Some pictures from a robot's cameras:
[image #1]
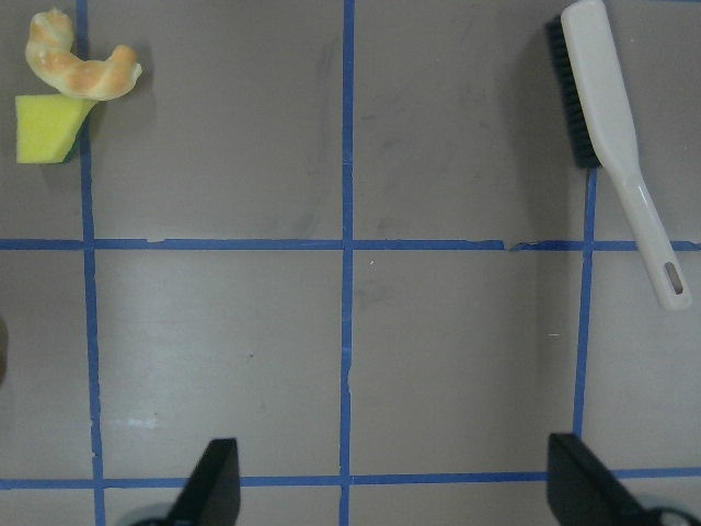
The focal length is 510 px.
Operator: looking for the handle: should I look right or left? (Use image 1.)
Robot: right
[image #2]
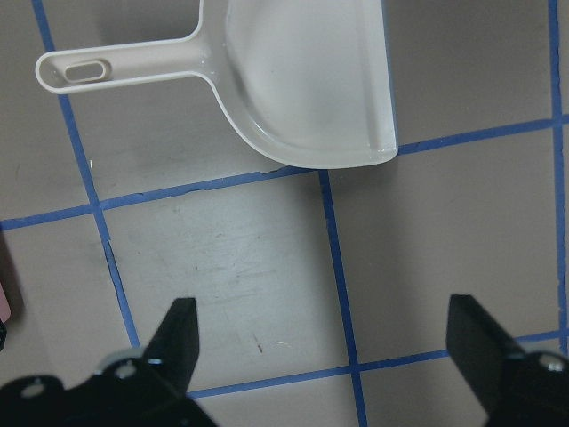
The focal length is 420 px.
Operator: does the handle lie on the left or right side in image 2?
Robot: left
